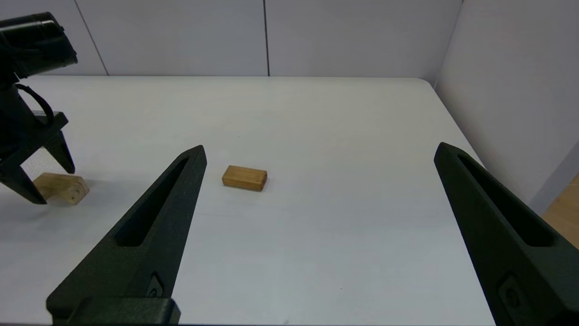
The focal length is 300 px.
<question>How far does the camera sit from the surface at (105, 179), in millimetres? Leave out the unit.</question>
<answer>438</answer>
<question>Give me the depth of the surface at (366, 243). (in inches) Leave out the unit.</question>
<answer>13.3</answer>
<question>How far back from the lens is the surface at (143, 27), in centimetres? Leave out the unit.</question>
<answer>63.9</answer>
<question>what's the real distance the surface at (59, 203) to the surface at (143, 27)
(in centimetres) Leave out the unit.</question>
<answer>41.9</answer>
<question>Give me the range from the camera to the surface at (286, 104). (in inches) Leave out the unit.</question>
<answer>23.7</answer>
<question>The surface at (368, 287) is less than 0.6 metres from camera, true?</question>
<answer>Yes.</answer>
